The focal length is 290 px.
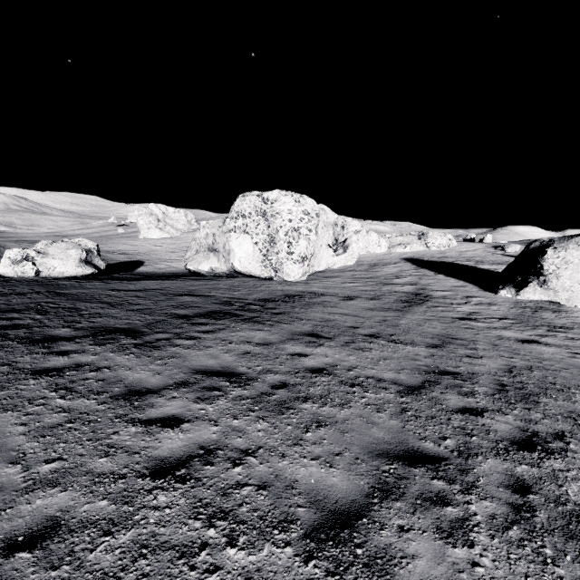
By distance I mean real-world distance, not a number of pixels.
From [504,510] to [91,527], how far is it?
4.75 metres

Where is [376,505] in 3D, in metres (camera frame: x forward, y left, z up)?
(3.52, -1.05, -2.62)

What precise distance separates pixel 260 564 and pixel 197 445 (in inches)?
73.2

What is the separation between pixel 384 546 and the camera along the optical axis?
9.98 feet

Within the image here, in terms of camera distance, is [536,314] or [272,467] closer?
[272,467]

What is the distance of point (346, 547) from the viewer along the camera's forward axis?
9.79 ft

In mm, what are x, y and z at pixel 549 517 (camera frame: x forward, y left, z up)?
(3604, -3226, -2821)

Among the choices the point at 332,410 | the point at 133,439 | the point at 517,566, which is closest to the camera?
the point at 517,566

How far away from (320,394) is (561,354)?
10.1 m

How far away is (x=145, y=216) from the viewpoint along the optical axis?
209 ft

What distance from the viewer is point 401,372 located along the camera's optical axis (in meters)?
7.63

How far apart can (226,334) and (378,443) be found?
5.87 m

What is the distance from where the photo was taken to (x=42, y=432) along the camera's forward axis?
13.8 feet

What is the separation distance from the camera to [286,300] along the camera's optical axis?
1598cm

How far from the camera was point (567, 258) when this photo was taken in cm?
1827

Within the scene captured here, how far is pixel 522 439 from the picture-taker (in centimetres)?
516

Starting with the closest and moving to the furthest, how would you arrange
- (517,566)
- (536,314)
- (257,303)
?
(517,566) < (257,303) < (536,314)

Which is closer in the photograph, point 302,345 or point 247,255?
point 302,345

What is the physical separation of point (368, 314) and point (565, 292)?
1404 centimetres

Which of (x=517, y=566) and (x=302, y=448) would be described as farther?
(x=302, y=448)

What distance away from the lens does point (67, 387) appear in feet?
17.9

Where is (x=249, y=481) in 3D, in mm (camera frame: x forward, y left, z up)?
(3682, 512, -2433)

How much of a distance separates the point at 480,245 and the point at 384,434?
1756 inches
